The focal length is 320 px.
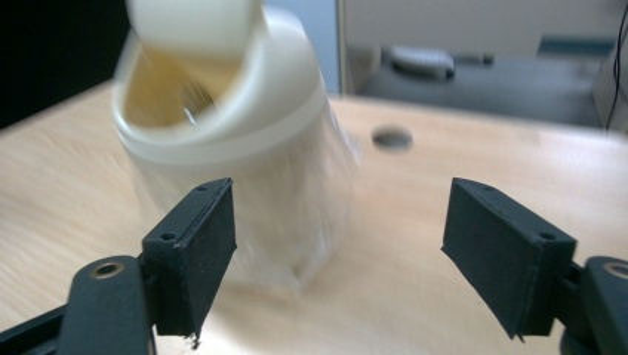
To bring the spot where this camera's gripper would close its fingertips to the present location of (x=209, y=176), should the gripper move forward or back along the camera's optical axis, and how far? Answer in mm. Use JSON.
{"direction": "forward", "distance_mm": 57}

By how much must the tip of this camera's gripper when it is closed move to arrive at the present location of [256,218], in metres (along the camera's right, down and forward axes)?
(-0.042, 0.015, 0.077)

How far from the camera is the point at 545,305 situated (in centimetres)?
7.0

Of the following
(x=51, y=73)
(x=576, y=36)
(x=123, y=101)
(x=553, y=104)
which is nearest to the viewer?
(x=123, y=101)

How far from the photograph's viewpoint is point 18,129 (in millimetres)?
490

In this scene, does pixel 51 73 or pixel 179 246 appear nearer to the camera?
pixel 179 246

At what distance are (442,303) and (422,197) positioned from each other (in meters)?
0.109

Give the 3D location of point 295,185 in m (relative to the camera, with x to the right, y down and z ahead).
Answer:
(-0.010, 0.004, 0.191)

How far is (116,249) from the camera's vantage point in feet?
0.949

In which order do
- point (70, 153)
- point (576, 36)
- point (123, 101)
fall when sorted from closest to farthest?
1. point (123, 101)
2. point (70, 153)
3. point (576, 36)

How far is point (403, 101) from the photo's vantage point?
163.1cm

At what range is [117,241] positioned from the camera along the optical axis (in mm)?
297

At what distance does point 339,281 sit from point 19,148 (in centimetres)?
48.8

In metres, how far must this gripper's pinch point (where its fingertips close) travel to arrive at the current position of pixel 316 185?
0.093

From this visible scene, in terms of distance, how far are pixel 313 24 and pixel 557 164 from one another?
1364mm

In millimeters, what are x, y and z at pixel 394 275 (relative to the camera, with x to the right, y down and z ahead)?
(63, 75, 245)

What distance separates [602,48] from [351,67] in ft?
3.116

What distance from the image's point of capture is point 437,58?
5.743 feet

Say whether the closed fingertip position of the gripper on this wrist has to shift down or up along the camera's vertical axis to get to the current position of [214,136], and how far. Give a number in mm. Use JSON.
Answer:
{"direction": "up", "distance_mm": 29}

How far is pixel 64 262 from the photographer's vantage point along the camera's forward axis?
283mm

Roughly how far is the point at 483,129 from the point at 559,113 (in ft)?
4.540

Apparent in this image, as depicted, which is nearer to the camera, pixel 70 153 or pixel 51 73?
pixel 70 153

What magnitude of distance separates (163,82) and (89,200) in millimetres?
210

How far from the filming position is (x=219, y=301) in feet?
0.791

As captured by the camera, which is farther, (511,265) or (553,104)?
(553,104)

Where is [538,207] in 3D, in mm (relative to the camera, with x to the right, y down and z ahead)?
(204, 27, 288)

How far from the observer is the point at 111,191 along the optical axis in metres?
0.355
